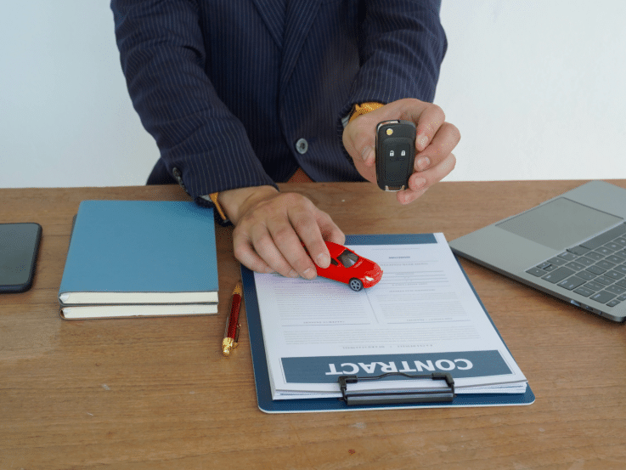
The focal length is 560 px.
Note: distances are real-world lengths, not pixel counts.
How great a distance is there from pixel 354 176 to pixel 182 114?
18.6 inches

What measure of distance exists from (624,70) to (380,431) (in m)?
2.23

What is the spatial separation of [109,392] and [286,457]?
0.19m

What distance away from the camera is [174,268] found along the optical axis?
69 centimetres

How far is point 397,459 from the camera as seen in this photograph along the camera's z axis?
49 cm

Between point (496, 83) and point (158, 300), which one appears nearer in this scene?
point (158, 300)

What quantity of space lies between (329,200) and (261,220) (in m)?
0.21

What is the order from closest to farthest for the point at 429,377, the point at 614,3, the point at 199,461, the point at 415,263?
the point at 199,461 < the point at 429,377 < the point at 415,263 < the point at 614,3

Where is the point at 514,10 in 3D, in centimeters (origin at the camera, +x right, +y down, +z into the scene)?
(74, -83, 204)

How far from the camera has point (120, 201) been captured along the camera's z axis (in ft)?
2.74

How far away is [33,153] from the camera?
2003 millimetres

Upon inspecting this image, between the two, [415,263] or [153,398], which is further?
[415,263]

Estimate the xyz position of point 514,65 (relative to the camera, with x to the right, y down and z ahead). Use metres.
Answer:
(0.78, -0.66, 2.15)

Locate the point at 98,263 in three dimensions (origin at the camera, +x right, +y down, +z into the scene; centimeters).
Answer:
(-26, 3, 68)

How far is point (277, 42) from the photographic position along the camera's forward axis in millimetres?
1147

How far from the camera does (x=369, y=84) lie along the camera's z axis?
3.14ft

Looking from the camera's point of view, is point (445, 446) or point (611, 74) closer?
point (445, 446)

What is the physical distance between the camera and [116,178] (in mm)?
2119

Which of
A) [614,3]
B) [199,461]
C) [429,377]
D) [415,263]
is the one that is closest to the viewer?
[199,461]

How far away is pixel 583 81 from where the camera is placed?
2.21 metres

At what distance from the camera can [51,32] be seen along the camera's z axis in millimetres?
1794

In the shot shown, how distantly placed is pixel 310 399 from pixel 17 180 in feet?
6.18

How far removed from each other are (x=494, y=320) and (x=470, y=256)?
0.45 ft
